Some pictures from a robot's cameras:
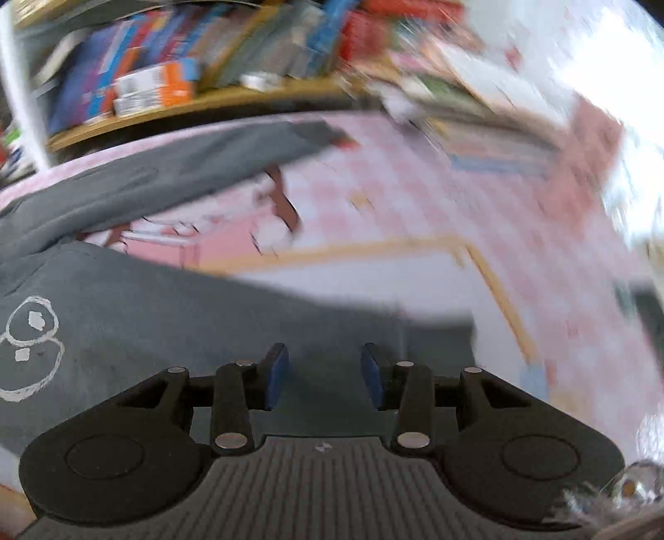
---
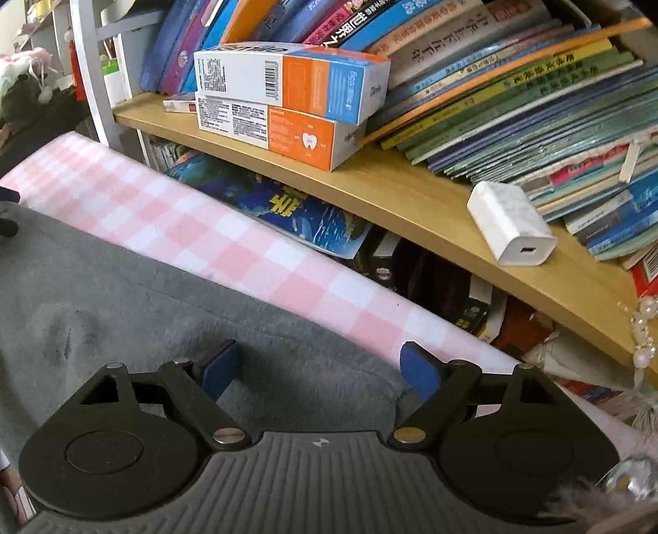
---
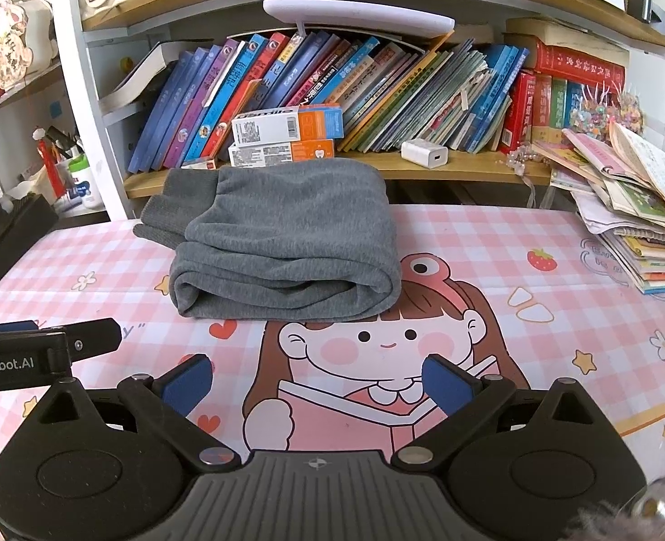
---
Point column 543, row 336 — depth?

0.246 m

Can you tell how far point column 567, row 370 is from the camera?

0.215 m

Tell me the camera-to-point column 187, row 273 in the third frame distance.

0.250 m

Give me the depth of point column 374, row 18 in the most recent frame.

0.297 m

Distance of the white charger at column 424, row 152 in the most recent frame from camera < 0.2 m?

no

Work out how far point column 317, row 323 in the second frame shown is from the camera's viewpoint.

0.165 m

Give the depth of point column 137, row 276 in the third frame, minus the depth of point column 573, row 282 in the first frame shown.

0.103 m

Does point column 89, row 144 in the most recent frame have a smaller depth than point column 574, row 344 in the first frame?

no

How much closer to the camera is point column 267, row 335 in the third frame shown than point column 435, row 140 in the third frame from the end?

0.114 m

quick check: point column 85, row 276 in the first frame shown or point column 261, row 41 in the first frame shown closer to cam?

point column 85, row 276 in the first frame shown

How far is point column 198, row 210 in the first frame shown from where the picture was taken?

0.296 m

